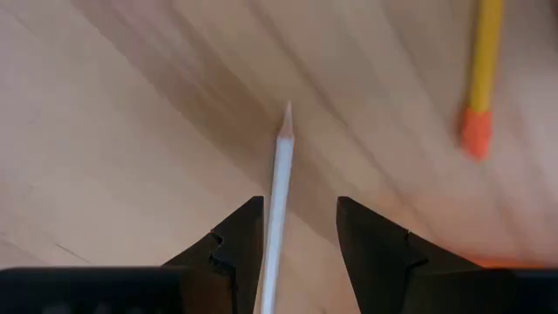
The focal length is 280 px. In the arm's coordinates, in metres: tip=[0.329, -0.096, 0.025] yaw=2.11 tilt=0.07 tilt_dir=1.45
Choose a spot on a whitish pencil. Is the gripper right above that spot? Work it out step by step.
Whitish pencil: pixel (285, 138)
Going straight down, the gripper lands at: (295, 172)
Offset right in the picture ≈ -0.004 m
Offset up in the picture ≈ 0.018 m
Picture right, in the arm's axes = (cos(yaw), sin(yaw)) = (cos(2.11), sin(2.11)) = (-0.513, 0.858)
Picture up, in the arm's axes = (-sin(yaw), cos(yaw)) = (-0.858, -0.513)
Move = offset right × picture right + offset up × picture up = -0.004 × (-0.513, 0.858) + 0.018 × (-0.858, -0.513) = (-0.013, -0.013) m
Target = tip + move = (0.329, -0.096) + (-0.013, -0.013) = (0.316, -0.109) m
Length of the move = √((-0.013)² + (-0.013)²) = 0.018 m
Lined up (within 0.02 m)? 0.018 < 0.02, so yes
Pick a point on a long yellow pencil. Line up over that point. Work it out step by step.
Long yellow pencil: pixel (477, 126)
Going straight down, the gripper lands at: (295, 172)
Offset right in the picture ≈ 0.084 m
Offset up in the picture ≈ 0.023 m
Picture right, in the arm's axes = (cos(yaw), sin(yaw)) = (cos(2.11), sin(2.11)) = (-0.513, 0.858)
Picture up, in the arm's axes = (-sin(yaw), cos(yaw)) = (-0.858, -0.513)
Move = offset right × picture right + offset up × picture up = 0.084 × (-0.513, 0.858) + 0.023 × (-0.858, -0.513) = (-0.063, 0.060) m
Target = tip + move = (0.329, -0.096) + (-0.063, 0.060) = (0.266, -0.036) m
Length of the move = √((-0.063)² + 0.060²) = 0.087 m
Lined up before moving (within 0.02 m)? 0.087 ≥ 0.02, so no
